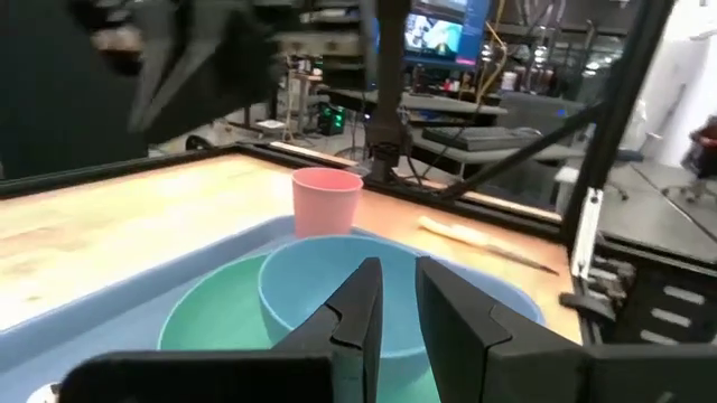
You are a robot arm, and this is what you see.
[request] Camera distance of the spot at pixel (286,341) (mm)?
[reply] ~62 mm
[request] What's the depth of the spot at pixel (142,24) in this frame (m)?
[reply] ~0.187 m
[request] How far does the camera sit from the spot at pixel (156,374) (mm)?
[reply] ~36 mm
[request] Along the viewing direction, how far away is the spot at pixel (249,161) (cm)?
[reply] ~82.6 cm
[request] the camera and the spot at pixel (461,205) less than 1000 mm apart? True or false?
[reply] true
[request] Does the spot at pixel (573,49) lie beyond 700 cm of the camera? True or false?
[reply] false
